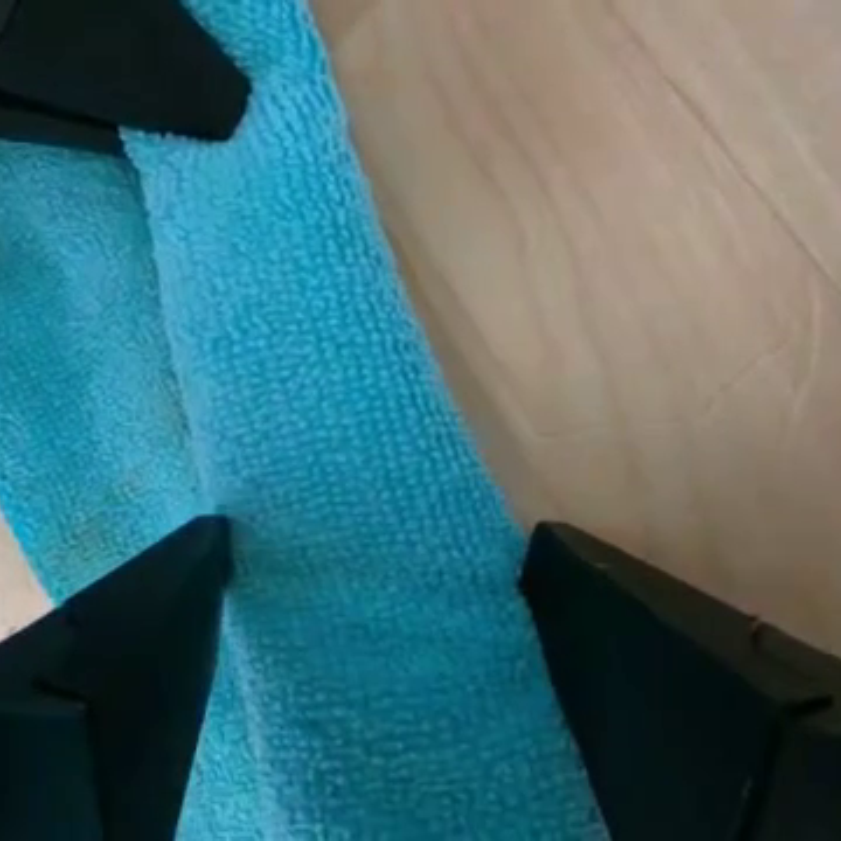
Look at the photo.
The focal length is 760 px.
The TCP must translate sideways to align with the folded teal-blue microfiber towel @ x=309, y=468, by 0.01 m left.
